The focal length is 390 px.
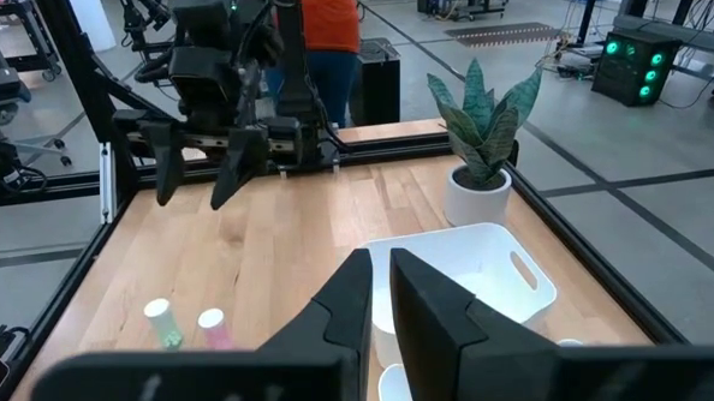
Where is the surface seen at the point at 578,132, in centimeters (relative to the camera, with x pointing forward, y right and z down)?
(278.9, 157.5, -48.3)

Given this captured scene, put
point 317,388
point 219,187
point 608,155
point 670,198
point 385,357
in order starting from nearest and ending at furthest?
point 317,388
point 219,187
point 385,357
point 670,198
point 608,155

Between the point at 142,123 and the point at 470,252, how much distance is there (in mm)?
408

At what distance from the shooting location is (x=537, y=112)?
312.5 centimetres

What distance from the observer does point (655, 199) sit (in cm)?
208.3

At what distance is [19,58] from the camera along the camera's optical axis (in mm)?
3636

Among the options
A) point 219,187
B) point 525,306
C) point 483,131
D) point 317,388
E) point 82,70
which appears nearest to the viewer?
point 317,388

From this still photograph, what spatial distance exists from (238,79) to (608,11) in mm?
5720

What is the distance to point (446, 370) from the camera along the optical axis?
6.7 centimetres

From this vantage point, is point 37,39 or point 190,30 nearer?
point 190,30

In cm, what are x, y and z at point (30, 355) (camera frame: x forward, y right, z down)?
(45.2, -39.0, 18.6)

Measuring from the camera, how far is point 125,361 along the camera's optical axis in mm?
34

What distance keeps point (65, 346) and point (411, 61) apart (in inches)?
169.23

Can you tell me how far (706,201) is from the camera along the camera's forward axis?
80.88 inches

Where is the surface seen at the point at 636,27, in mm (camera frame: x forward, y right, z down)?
(3198, 2281, -1418)

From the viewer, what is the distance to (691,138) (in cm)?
264.4

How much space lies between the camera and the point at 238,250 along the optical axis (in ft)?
1.97

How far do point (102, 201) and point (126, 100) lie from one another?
7.31 inches

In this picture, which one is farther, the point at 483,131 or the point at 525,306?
the point at 483,131

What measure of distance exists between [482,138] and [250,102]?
1.033ft

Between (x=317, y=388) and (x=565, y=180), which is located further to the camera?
(x=565, y=180)

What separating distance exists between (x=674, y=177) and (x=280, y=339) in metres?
2.88

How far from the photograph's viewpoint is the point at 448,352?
6.5cm
